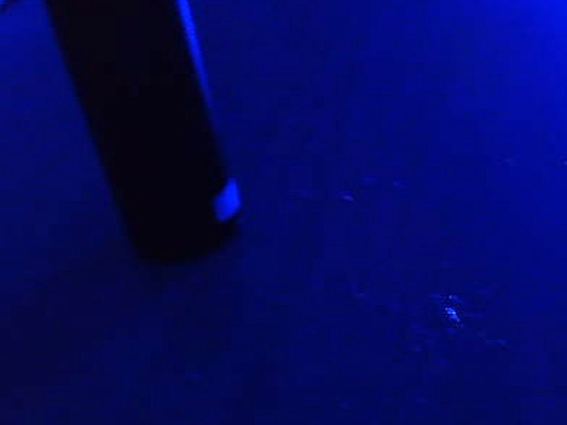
Please tell me the depth of the point at (311,195) as seen from the camera. I need it in m. A rough figure will do. Tell me briefly.
Answer: Somewhere near 0.41 m.
Which sits closer to the camera, the point at (181,392) or the point at (47,171), in this frame? Answer in a sentence.
Answer: The point at (181,392) is nearer the lens.
Distance between the point at (47,171) and the point at (297,210) please
I need it in m. A rough figure will do. Tell me briefly.
Answer: Straight line: 0.22 m.
What's the camera depth reading for the point at (198,3)? I need it in m. A rough figure will do. Tell me briefly.
Answer: About 0.88 m.
